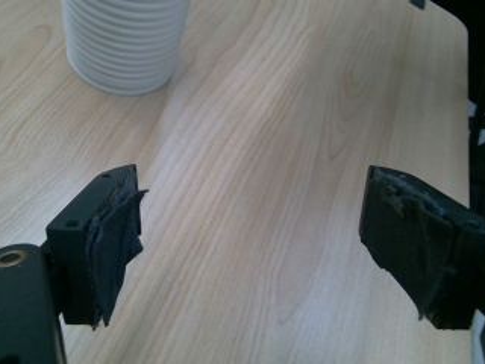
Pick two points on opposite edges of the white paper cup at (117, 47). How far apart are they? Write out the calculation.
True size ≈ 6.9 cm
Opposite edges: (67, 47), (179, 47)
Size in the image = 179 − 67 = 112 px
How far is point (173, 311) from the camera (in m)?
0.166
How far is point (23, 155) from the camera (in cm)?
17.9
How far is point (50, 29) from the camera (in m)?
0.225
